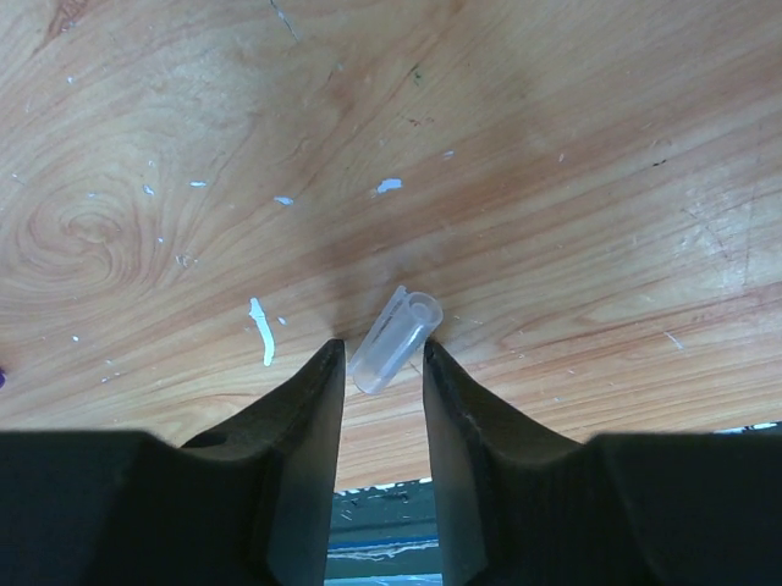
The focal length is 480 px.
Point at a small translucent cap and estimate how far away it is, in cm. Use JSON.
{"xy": [411, 316], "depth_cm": 13.0}
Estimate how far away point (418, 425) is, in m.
0.18
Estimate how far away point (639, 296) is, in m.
0.12
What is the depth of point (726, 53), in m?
0.08
